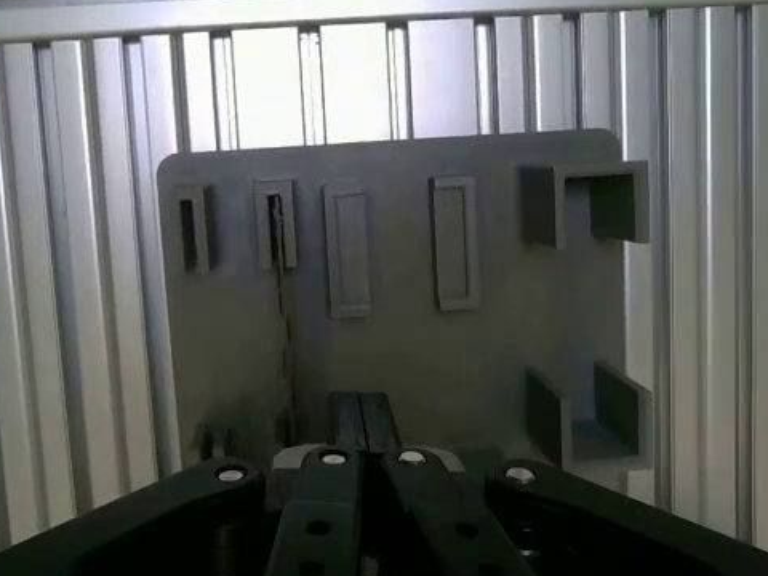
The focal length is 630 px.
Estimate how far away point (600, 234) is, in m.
0.277
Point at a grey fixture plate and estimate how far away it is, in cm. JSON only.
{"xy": [452, 287], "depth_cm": 27.6}
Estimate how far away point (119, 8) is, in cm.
28.0
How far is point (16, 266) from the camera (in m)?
0.287
